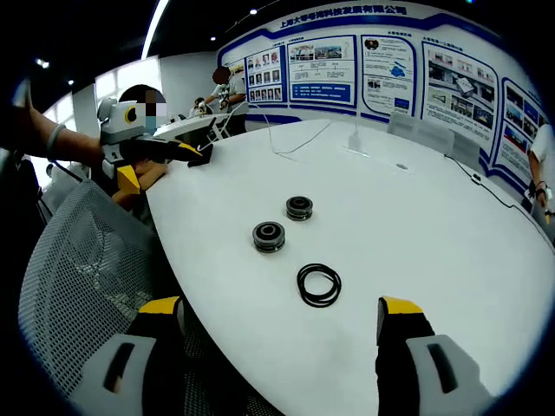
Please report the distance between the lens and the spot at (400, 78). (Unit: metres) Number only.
1.260
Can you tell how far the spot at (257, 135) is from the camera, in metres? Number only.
0.753
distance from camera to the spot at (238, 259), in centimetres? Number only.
21.9
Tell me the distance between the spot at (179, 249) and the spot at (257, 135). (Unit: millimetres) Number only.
656
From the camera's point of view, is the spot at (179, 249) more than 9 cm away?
yes
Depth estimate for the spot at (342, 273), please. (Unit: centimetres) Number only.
19.6
